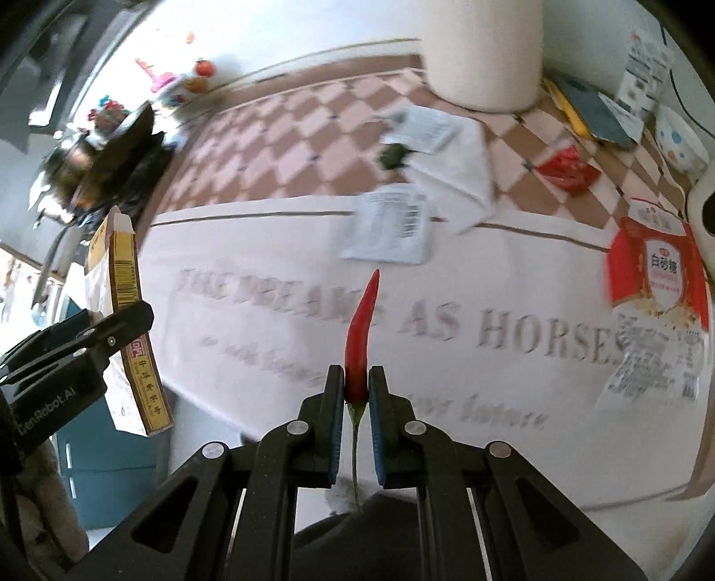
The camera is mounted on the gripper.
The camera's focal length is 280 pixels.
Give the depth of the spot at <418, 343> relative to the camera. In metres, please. 0.220 m
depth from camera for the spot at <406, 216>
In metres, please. 0.255 m
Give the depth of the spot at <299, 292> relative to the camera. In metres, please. 0.265 m
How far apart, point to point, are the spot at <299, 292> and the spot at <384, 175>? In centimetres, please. 15.6 cm
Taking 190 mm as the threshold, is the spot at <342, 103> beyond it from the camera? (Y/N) Y
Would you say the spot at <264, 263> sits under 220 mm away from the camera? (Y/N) N
